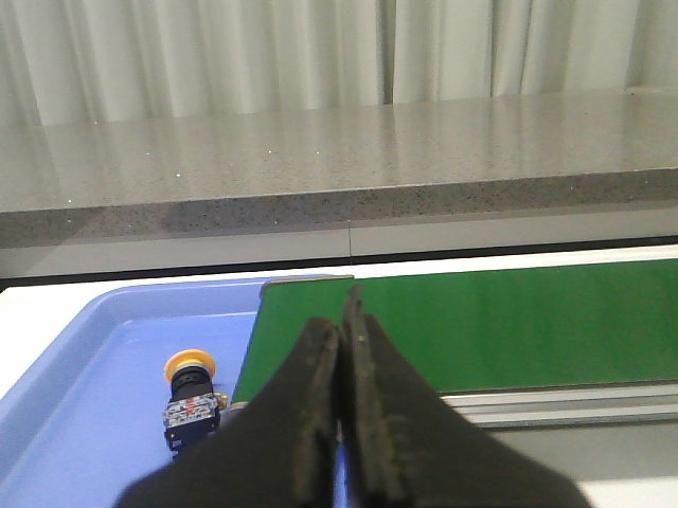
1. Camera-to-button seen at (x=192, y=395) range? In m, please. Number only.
0.37
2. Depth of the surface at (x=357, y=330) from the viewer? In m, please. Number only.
0.11
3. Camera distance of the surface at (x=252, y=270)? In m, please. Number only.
0.64
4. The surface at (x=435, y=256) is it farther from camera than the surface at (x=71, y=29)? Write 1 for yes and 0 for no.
0
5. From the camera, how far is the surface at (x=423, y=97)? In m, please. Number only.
1.18
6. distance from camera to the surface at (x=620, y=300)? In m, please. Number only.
0.37
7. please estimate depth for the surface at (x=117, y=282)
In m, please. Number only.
0.62
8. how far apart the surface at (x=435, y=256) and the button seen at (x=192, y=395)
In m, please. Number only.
0.35
